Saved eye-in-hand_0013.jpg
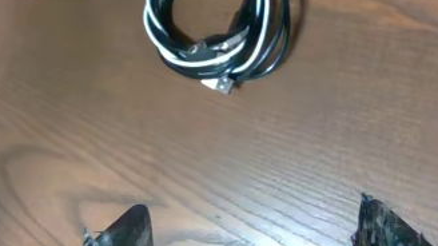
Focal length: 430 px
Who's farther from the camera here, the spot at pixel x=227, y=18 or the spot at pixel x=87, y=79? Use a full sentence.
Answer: Between the spot at pixel x=227, y=18 and the spot at pixel x=87, y=79, the one lying at greater depth is the spot at pixel x=87, y=79.
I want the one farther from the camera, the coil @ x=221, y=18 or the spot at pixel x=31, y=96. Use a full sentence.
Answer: Seen from the camera, of the coil @ x=221, y=18 and the spot at pixel x=31, y=96 the further one is the spot at pixel x=31, y=96.
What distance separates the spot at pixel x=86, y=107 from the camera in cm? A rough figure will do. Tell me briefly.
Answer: The spot at pixel x=86, y=107 sits 42 cm from the camera.
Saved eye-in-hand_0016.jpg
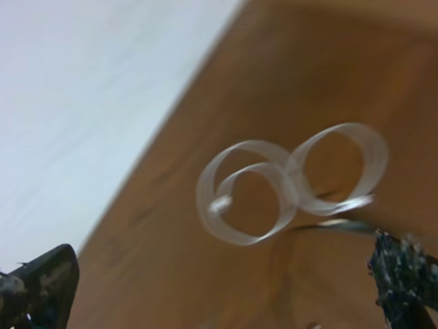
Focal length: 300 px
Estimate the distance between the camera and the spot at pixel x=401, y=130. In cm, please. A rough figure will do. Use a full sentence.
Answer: The spot at pixel x=401, y=130 is at a depth of 35 cm.
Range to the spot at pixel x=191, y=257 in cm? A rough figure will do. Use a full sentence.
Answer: The range from the camera to the spot at pixel x=191, y=257 is 46 cm.
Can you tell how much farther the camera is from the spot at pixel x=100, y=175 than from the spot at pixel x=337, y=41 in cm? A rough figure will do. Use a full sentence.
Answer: The depth gap between the spot at pixel x=337, y=41 and the farther spot at pixel x=100, y=175 is 13 cm.
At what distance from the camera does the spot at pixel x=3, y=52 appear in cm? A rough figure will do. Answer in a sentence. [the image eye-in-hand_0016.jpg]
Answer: The distance from the camera to the spot at pixel x=3, y=52 comes out to 36 cm.
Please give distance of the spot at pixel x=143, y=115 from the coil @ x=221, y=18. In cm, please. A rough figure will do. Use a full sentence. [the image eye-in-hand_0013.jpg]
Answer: The direct distance between the spot at pixel x=143, y=115 and the coil @ x=221, y=18 works out to 11 cm.
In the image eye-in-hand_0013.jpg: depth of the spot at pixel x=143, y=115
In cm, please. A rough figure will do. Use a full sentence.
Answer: Looking through the camera, the spot at pixel x=143, y=115 is about 38 cm away.
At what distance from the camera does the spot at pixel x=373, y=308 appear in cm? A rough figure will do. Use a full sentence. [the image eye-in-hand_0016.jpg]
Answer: Relative to the camera, the spot at pixel x=373, y=308 sits at a depth of 32 cm.
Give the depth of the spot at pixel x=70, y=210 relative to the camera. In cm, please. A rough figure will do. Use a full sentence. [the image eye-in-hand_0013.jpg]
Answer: The z-distance from the camera to the spot at pixel x=70, y=210 is 42 cm.
